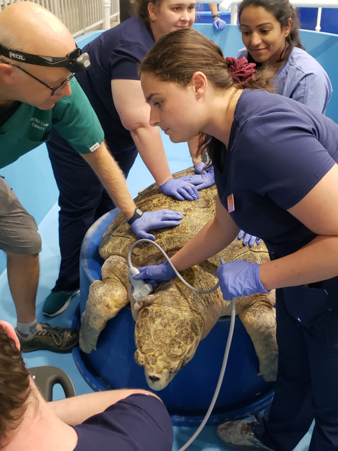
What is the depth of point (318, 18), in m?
4.602
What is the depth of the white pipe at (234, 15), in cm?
424.2
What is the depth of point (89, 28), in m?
4.727
